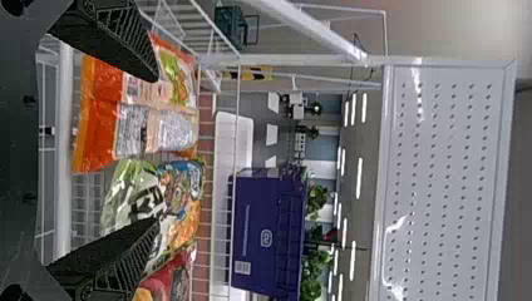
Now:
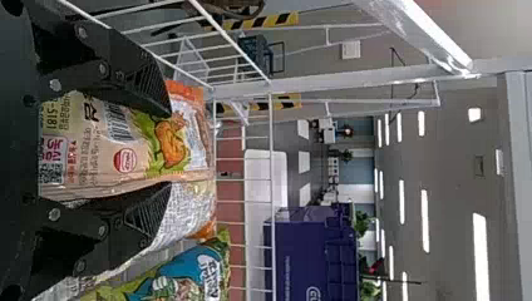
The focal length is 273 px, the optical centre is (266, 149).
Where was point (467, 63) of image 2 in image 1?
[360, 56]
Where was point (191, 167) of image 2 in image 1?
[189, 105]
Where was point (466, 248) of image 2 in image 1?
hidden
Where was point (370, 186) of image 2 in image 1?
[333, 163]
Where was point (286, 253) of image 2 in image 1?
[247, 202]
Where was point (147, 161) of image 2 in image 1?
[170, 93]
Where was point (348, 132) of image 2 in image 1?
[316, 109]
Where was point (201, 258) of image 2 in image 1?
[189, 165]
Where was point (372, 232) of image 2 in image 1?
[330, 206]
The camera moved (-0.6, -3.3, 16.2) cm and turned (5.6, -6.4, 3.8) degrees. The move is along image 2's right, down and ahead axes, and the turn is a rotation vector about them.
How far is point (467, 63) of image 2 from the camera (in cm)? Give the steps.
In image 1: (360, 56)
Lens distortion: small
Corrected for the turn = (360, 56) rotated by (-5.6, 6.4, -3.8) degrees = (386, 74)
Disparity in x = 386 - 467 = -81 px
Pixels from centre = 386 - 266 = 120 px
Depth = (focal length * move right - pixels from centre * move ahead) / disparity = (273 * (-0.6) - 120 * 16.2) / (-81) = (-163.8 - 1944) / (-81) = -2107.8 / (-81) = 26.0 cm
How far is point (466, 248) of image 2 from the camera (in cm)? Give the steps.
In image 1: hidden, so can't triangulate
Estimated depth ≈ 353.5 cm
